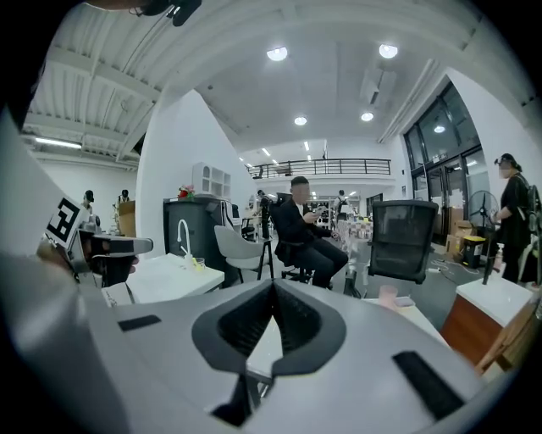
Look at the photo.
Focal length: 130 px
Q: depth of the spot at pixel (243, 133)
Measure in feet.
A: 20.9 feet.
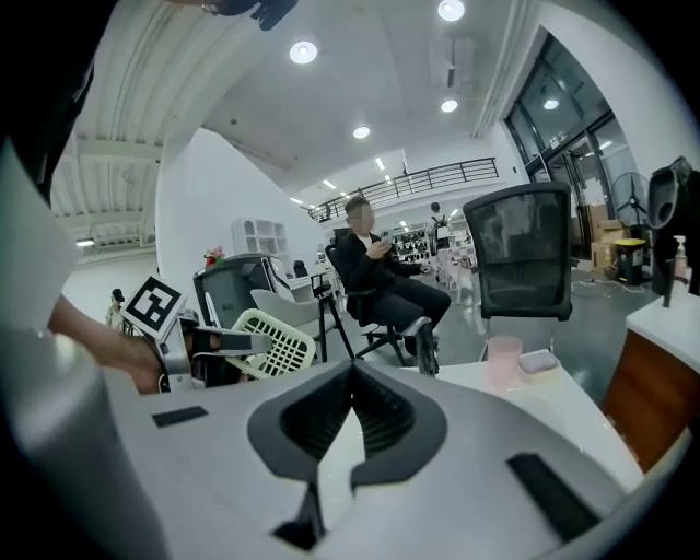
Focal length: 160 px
Q: depth of the spot at pixel (230, 290)
Measure in feet.
A: 3.4 feet.
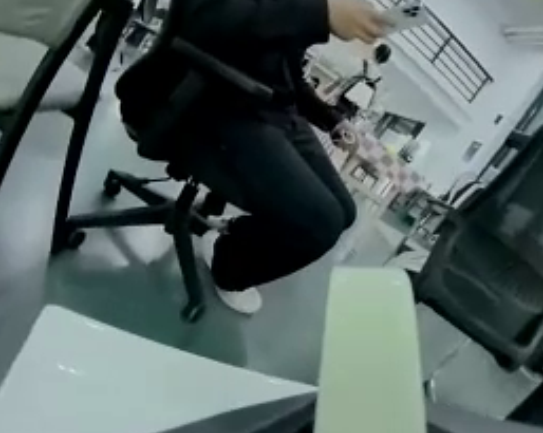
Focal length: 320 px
Q: depth of the spot at pixel (75, 358)
Measure in feet.
A: 0.5 feet.
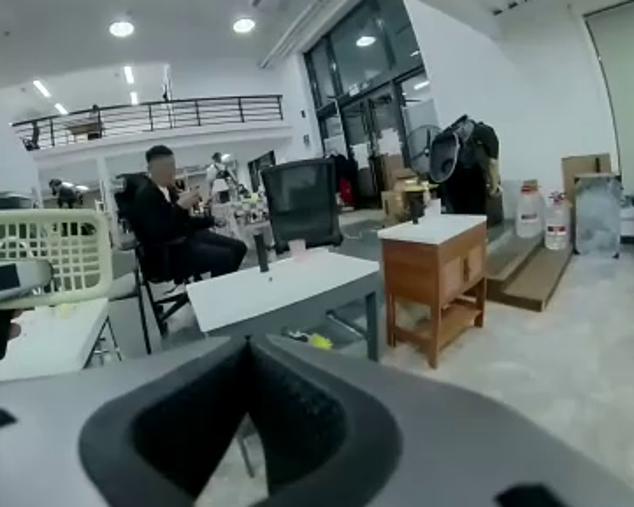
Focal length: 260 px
Q: depth of the spot at pixel (273, 4)
Measure in feet.
A: 14.6 feet.
